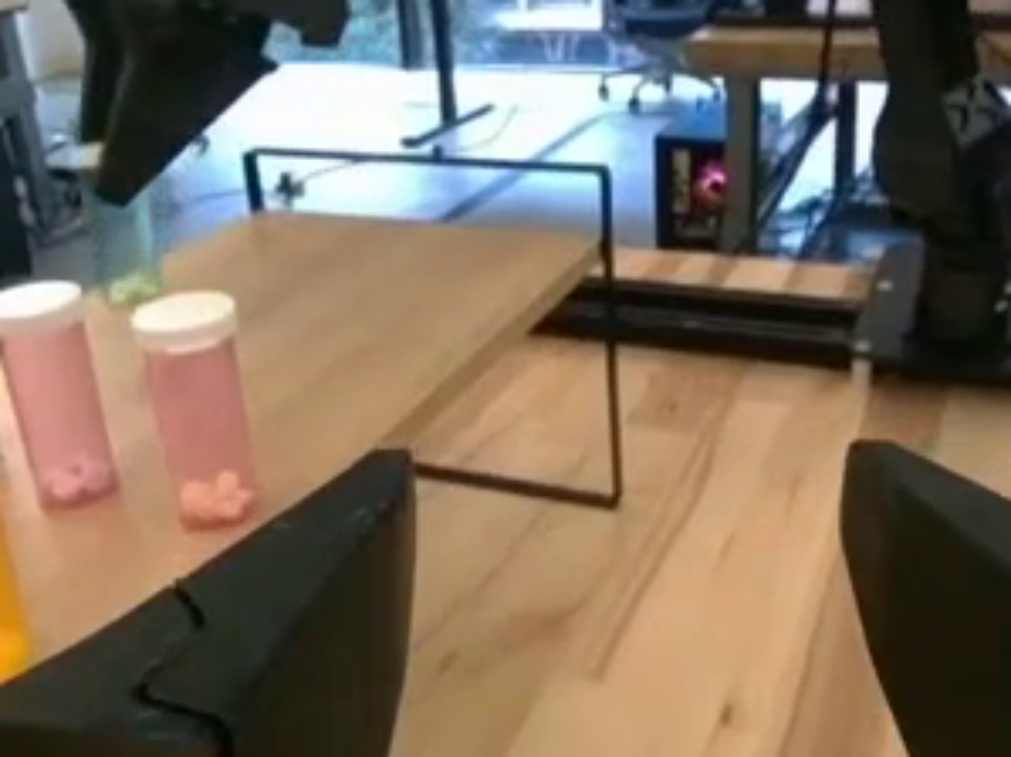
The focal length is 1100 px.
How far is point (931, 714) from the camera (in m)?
0.087
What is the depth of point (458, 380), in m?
0.391
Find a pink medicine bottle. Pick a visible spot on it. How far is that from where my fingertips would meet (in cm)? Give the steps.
Where the fingertips would meet: pixel (626, 495), depth ≈ 11.0 cm
Pink medicine bottle: pixel (35, 312), depth ≈ 30.1 cm
Forward = object depth - fingertip depth = 30.1 - 11.0 = 19.1 cm
Right of the fingertips ≈ -14.5 cm
Down from the fingertips ≈ -1.7 cm
Straight-line distance = √(forward² + right² + down²) = √(19.1² + (-14.5)² + (-1.7)²) = 24.0 cm
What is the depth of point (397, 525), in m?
0.093
